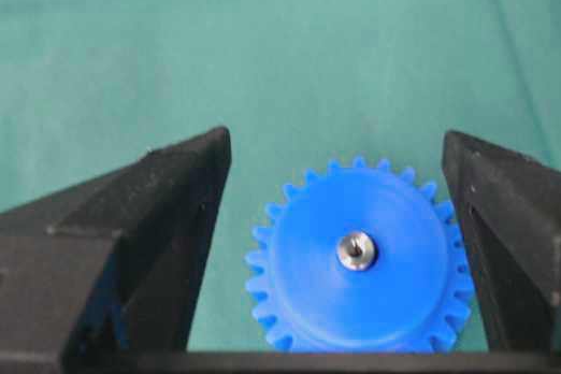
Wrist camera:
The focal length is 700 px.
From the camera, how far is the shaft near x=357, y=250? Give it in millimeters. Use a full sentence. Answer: From the viewpoint of this photo, the shaft near x=357, y=250 is 223 mm away.
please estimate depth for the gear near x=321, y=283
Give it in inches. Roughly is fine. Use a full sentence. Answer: Relative to the camera, the gear near x=321, y=283 sits at a depth of 9 in.
